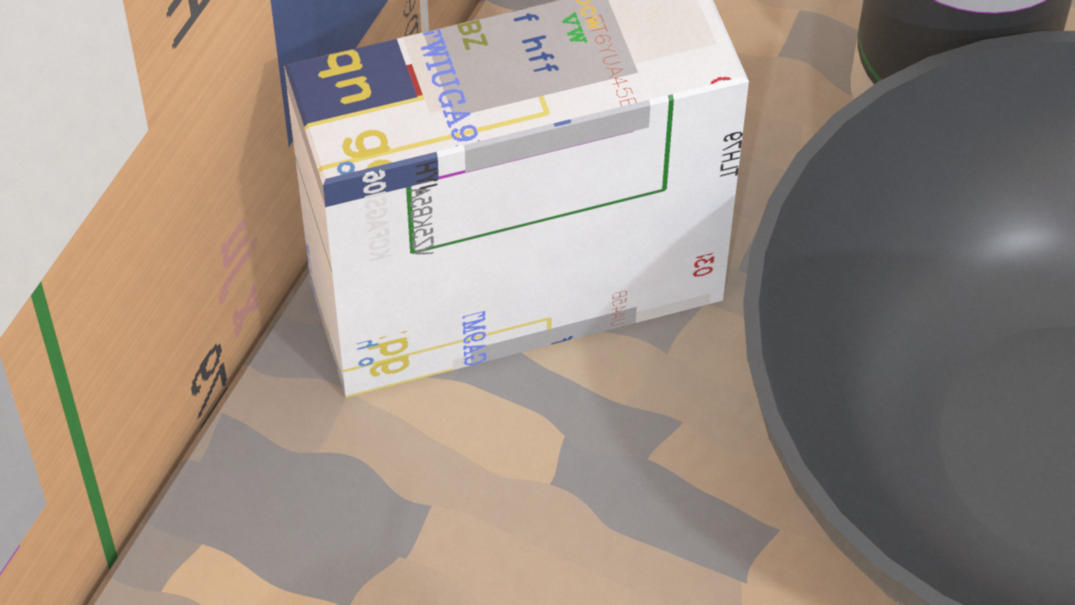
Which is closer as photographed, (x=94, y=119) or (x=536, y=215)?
(x=94, y=119)

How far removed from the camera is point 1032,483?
54.7 centimetres

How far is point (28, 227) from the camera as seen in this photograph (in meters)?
0.448

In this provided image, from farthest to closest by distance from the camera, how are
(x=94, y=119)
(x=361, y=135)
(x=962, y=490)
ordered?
(x=962, y=490)
(x=361, y=135)
(x=94, y=119)

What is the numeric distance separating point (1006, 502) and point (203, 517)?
16.5cm

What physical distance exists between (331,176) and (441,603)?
0.313ft

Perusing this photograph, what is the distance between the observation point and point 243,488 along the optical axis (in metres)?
0.550

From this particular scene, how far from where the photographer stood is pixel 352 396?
0.562 metres

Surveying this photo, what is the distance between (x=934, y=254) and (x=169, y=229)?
167 millimetres

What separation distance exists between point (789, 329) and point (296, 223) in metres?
0.111

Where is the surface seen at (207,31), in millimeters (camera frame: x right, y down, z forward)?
(-61, -50, 486)

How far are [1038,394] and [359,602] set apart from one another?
0.490ft

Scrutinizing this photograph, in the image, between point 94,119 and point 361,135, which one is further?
point 361,135

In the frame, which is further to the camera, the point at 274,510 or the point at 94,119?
the point at 274,510

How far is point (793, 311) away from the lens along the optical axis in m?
0.540

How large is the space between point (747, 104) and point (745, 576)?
120 millimetres

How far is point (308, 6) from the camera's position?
528 millimetres

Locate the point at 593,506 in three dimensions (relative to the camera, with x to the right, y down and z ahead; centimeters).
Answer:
(1.2, 4.2, 54.8)

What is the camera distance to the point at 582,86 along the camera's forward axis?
0.508 meters

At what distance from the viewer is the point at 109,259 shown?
0.485m

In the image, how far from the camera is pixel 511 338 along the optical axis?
56.1 cm

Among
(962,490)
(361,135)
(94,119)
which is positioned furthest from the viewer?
(962,490)

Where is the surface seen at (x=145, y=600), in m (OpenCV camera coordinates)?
(-0.079, 0.060, 0.536)
